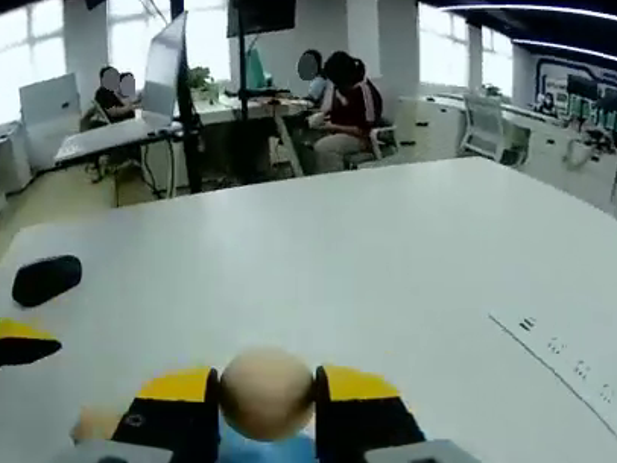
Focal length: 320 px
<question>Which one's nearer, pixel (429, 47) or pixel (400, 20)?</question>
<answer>pixel (400, 20)</answer>
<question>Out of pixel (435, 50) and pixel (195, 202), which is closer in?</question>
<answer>pixel (195, 202)</answer>
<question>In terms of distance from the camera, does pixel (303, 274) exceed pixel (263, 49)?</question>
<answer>no</answer>
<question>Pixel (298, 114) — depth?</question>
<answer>about 214 cm</answer>
